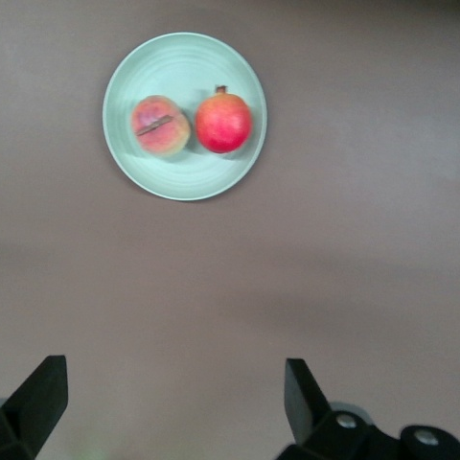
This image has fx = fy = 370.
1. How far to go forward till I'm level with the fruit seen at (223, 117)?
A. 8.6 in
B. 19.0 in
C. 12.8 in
C.
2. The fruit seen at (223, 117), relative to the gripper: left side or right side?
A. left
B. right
B.
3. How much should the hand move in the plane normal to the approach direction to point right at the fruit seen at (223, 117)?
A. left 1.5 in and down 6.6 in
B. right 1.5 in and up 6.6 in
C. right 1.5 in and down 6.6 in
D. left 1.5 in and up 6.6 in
B.
